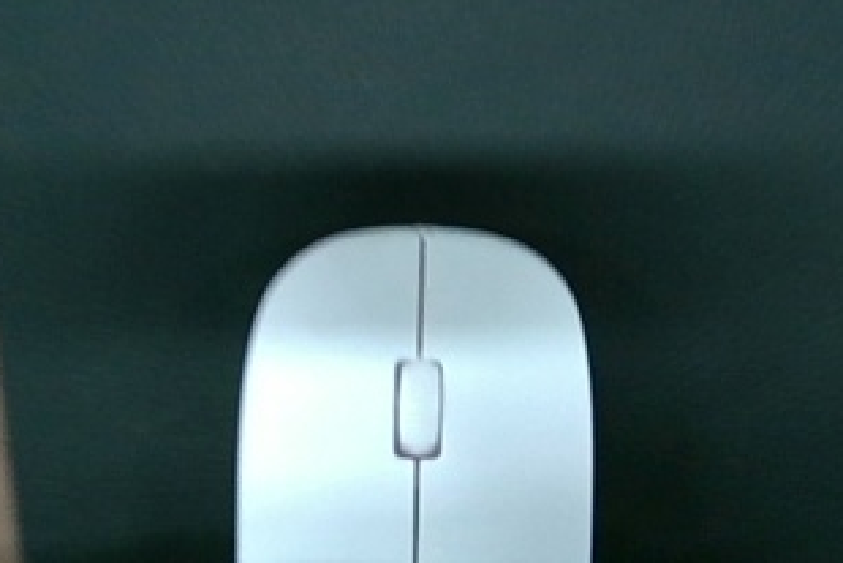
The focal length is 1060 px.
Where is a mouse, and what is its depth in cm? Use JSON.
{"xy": [414, 425], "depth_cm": 16.9}
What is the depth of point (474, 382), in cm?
16.9
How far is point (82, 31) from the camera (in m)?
0.17
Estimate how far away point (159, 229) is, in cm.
18.2
